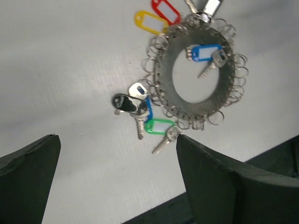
1. Need depth of the yellow tag @ 148,21 from the camera. Measure in metres. Use a full sentence.
The image puts the yellow tag @ 148,21 at a depth of 0.269 m.
2. How far is the blue-tagged key @ 204,52 to the yellow tag @ 148,21 (metres)? Use a full sentence.
The vector from the blue-tagged key @ 204,52 to the yellow tag @ 148,21 has a length of 0.096 m.
3. How big is the yellow tag @ 148,21 along its longest side (metres)? Use a full sentence.
The longest side of the yellow tag @ 148,21 is approximately 0.044 m.
